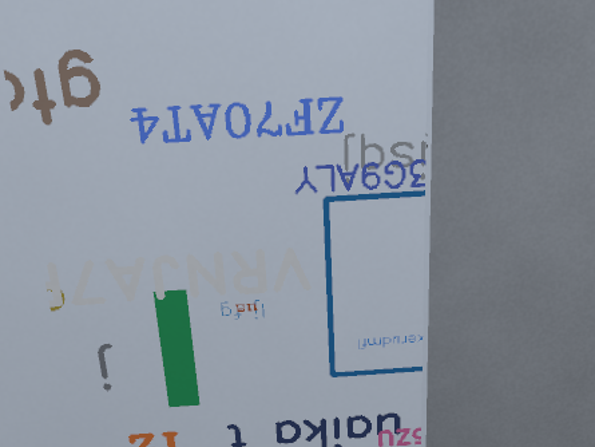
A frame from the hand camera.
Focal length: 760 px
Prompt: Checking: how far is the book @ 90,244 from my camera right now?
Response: 107 millimetres

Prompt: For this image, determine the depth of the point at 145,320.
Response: 112 millimetres

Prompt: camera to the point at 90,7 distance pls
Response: 95 millimetres

